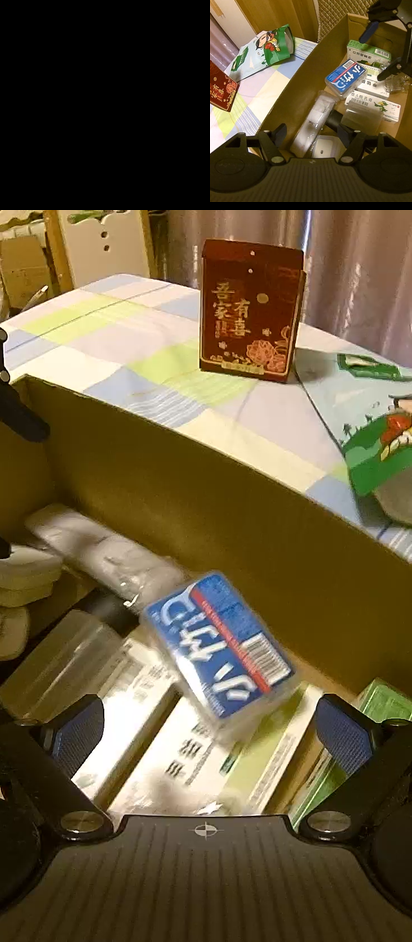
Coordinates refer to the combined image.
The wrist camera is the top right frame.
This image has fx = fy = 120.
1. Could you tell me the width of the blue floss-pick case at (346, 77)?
about 0.057 metres
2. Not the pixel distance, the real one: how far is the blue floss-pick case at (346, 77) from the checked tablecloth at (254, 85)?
about 0.274 metres
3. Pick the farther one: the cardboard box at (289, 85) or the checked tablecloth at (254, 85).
the checked tablecloth
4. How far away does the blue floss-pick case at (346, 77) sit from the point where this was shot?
about 0.221 metres
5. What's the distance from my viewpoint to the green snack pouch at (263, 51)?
about 0.322 metres
